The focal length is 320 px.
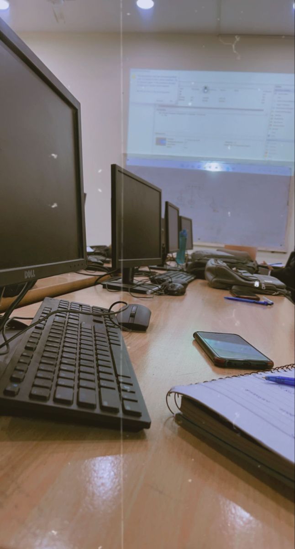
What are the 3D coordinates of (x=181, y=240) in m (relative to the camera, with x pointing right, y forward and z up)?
(0.28, 2.64, 0.28)

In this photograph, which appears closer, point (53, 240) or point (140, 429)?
point (140, 429)

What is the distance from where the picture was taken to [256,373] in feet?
1.50

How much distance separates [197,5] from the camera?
2.87 m

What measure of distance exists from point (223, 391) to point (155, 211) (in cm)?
122

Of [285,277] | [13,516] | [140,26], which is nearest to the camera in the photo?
[13,516]

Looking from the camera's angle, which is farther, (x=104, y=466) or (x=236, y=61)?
(x=236, y=61)

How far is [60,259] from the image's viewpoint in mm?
620

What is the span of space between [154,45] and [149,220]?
2877mm

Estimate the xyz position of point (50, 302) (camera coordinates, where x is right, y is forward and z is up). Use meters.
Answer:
(-0.21, 0.71, -0.06)

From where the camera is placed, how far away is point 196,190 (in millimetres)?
3541

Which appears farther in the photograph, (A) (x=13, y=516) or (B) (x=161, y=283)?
(B) (x=161, y=283)

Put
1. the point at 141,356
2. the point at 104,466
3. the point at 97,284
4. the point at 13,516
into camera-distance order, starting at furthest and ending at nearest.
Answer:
the point at 97,284 > the point at 141,356 > the point at 104,466 > the point at 13,516

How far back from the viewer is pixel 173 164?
11.5 feet

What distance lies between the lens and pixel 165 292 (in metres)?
1.28

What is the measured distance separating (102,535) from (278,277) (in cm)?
247

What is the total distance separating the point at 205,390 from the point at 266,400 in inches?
2.5

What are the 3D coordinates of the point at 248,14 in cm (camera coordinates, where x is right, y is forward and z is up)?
(91, 293, 234)

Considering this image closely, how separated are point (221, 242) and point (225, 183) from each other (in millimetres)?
632

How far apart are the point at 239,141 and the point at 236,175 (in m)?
0.33

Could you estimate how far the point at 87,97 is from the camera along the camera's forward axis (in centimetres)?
348

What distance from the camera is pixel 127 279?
130 cm

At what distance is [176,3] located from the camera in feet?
9.44
